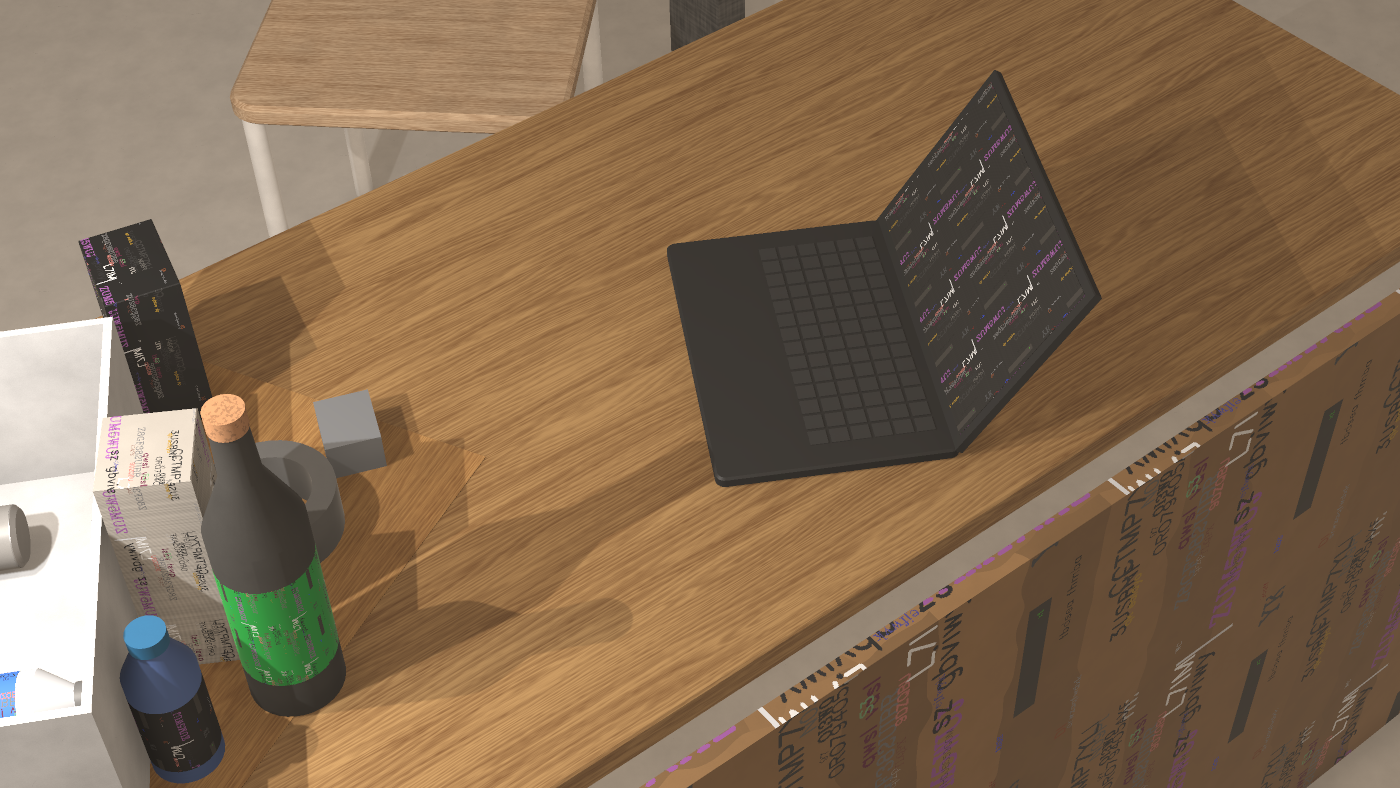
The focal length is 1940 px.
### What is the true 3D distance from the box at x=148, y=316 to the bottle at x=268, y=572, in cm? A rough figure will do. Don't use digits.
Thirty-five centimetres

### What is the true 3D distance from the surface at x=811, y=475 to the block at x=350, y=433, in cm? A rough figure will do. Don't use digits.
Forty centimetres

### What is the true 3D distance from the surface at x=49, y=316 to the surface at x=1231, y=706, in cm? A rough figure will do. Don't use digits.
One hundred eighty-two centimetres

### What is the true 3D distance from the surface at x=308, y=709 to the surface at x=818, y=116, in cm? A rough figure will do. Don't use digits.
Eighty-seven centimetres

### What is the true 3D distance from the surface at x=449, y=170 to the surface at x=342, y=19, in cm? A rough figure will do. Don't use digits.
Seventy-one centimetres

### Estimate the depth separation of the box at x=148, y=316 relative to the bottle at x=268, y=572. Answer in cm. A rough figure will do. Don't use digits.
Twenty-five centimetres

### the depth at the surface at x=308, y=709, in cm? A rough figure will do. Don't use digits.
One hundred fifty centimetres

### Is it more than 250 centimetres from the camera to the block at x=350, y=433? True or false?
False

